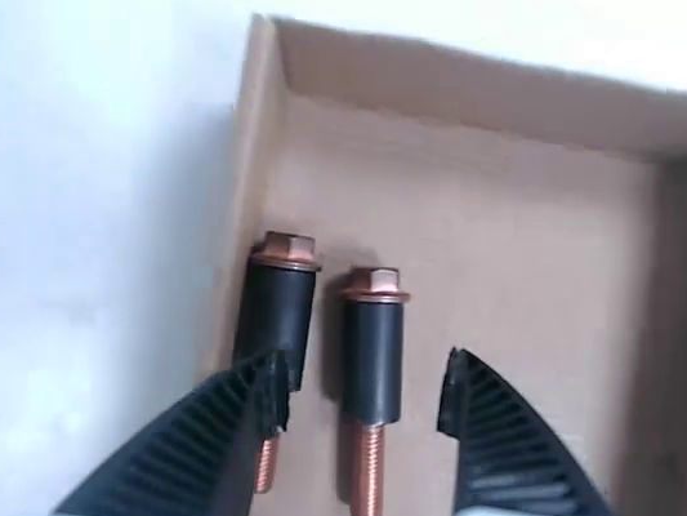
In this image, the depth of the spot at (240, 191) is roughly 5.3 inches.
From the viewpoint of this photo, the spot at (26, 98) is 6.6 inches away.
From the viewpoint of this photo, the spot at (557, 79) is 5.5 inches away.
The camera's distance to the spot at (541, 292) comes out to 7.4 inches.
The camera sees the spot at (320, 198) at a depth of 7.0 inches.
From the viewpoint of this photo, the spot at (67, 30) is 6.7 inches away.
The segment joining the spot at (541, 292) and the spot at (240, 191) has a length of 4.1 inches.
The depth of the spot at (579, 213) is 7.4 inches.
